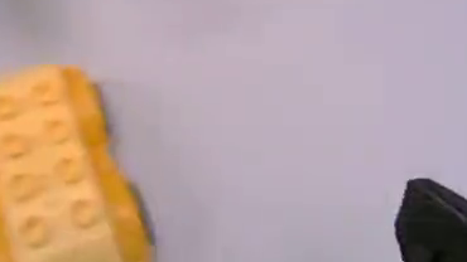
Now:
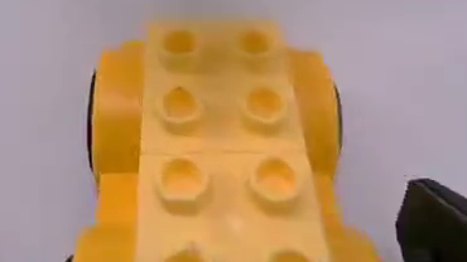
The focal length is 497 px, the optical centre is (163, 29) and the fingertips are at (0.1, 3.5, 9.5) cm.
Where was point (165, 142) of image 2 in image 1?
[7, 167]
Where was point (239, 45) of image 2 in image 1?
[35, 94]
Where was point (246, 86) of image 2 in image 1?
[43, 120]
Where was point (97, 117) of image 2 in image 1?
out of view
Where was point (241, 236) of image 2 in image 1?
[55, 201]
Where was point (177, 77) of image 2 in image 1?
[4, 125]
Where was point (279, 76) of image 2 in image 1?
[61, 107]
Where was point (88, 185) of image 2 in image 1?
out of view
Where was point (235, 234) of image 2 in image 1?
[52, 201]
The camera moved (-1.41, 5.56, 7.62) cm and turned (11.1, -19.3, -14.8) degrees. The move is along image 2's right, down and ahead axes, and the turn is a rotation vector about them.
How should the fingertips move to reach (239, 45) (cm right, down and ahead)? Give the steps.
In image 1: (35, 94)
Lens distortion: small
Without the rotation = (35, 94) rotated by (-11.1, 19.3, 14.8) degrees = (177, 177)
Disparity in y = 177 - 45 = 132 px
Pixels from centre = 177 - 29 = 148 px
Depth = (focal length * move down - pixels from centre * move ahead) / disparity = (497 * 5.56 - 148 * 7.62) / 132 = (2763.32 - 1127.76) / 132 = 1635.56 / 132 = 12.4 cm
Right of the camera = (x - centre x) * depth / focal length = (239 - 163) * 12.4 / 497 = 1.9 cm
Down from the camera = (y - centre y) * depth / focal length = (45 - 29) * 12.4 / 497 = 0.4 cm
From the fingertips = (right, down, depth) - fingertips = (1.9, 0.4, 12.4) - (0.1, 3.5, 9.5) = (1.8, -3.1, 2.9) cm
Between the fingers? no
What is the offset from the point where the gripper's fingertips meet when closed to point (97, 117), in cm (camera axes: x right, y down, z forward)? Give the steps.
In image 1: out of view, so can't triangulate
Estimated depth ~ 10.8 cm
Right of the camera = (x - centre x) * depth / focal length = (97 - 163) * 10.8 / 497 = -1.4 cm
Down from the camera = (y - centre y) * depth / focal length = (117 - 29) * 10.8 / 497 = 1.9 cm
From the fingertips = (right, down, depth) - fingertips = (-1.4, 1.9, 10.8) - (0.1, 3.5, 9.5) = (-1.5, -1.6, 1.3) cm
Between the fingers? no
